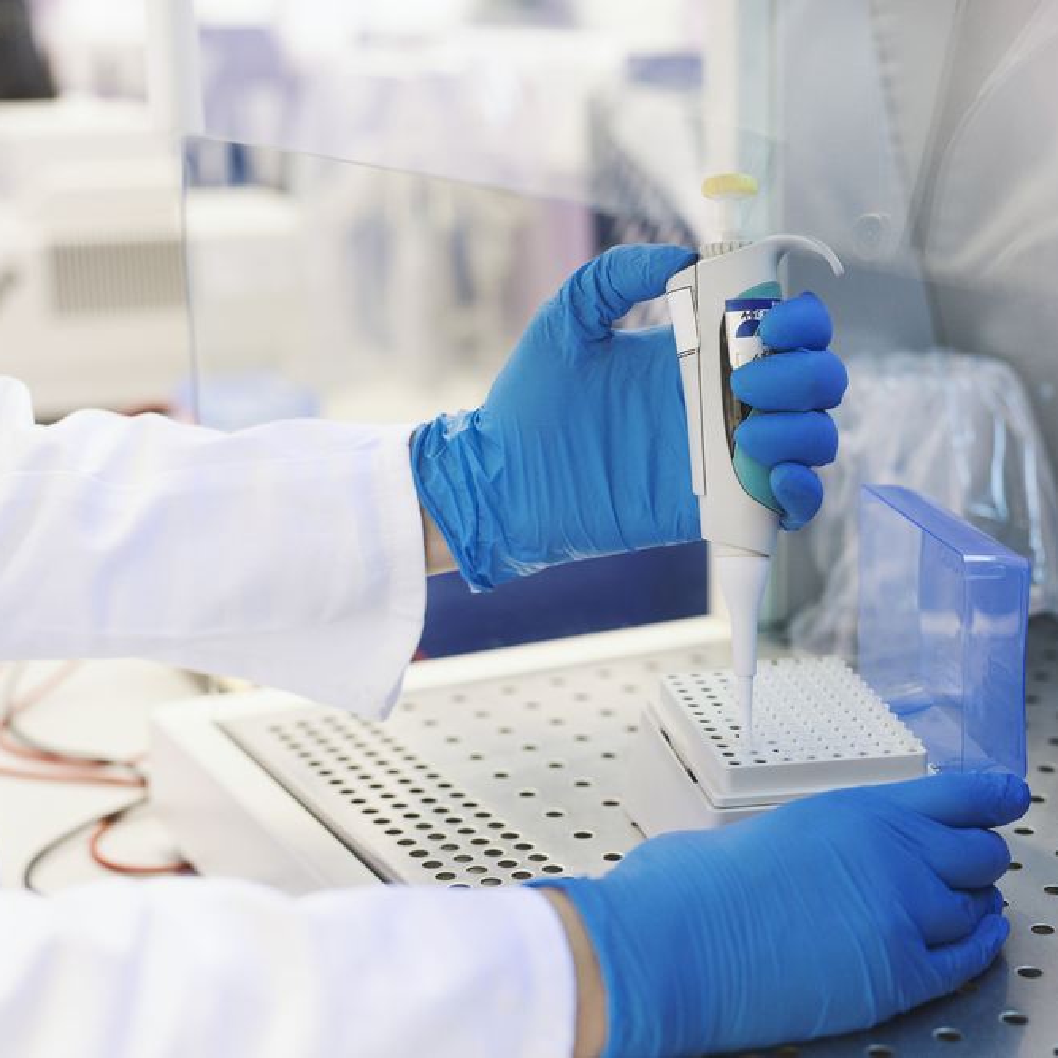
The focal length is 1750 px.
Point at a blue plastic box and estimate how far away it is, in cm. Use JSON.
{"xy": [943, 628], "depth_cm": 64.0}
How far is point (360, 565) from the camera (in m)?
0.70
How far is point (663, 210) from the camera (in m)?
0.88
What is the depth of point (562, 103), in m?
0.85
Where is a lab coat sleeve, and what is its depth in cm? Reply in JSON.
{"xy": [149, 521], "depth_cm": 69.2}
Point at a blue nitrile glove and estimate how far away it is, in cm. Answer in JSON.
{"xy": [598, 433], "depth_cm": 72.0}
